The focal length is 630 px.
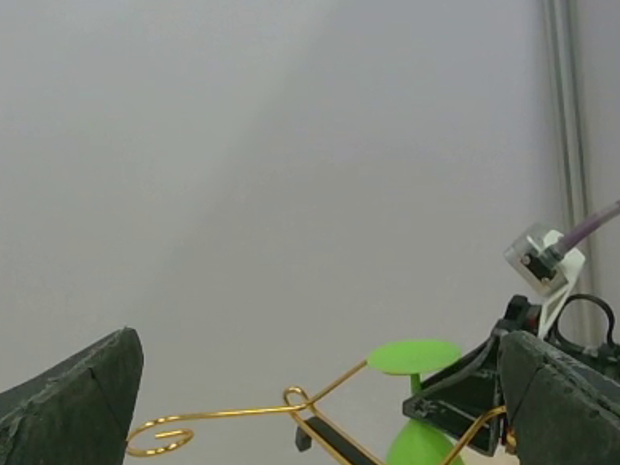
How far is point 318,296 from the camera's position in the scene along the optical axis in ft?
2.495

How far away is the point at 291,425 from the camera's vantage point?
2.486ft

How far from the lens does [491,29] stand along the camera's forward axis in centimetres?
84.9

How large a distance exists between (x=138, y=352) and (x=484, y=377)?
337mm

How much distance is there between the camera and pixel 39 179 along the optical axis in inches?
23.90

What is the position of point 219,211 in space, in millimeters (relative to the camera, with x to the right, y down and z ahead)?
(-100, -22, 694)

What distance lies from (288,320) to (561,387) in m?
0.643

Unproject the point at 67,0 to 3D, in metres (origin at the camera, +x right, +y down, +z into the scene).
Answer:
(-0.230, -0.220, 0.605)

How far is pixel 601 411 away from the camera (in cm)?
9.3

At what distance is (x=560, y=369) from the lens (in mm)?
112

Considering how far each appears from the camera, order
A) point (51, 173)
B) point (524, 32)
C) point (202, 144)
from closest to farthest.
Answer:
point (51, 173) → point (202, 144) → point (524, 32)

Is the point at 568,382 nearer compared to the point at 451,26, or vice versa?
the point at 568,382

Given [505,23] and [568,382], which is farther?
[505,23]

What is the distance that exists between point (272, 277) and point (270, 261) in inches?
0.75

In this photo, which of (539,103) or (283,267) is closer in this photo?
(283,267)

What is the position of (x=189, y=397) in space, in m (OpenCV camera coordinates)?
(-0.136, 0.185, 0.694)

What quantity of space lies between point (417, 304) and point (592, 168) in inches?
12.99

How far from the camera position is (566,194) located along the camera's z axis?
920 mm

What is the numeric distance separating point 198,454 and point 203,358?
11.4cm

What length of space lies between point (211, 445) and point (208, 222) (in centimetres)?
25.7

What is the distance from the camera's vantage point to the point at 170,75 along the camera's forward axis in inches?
25.85

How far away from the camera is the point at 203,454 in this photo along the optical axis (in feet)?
2.323

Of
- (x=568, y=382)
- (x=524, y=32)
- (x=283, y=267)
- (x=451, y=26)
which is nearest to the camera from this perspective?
(x=568, y=382)
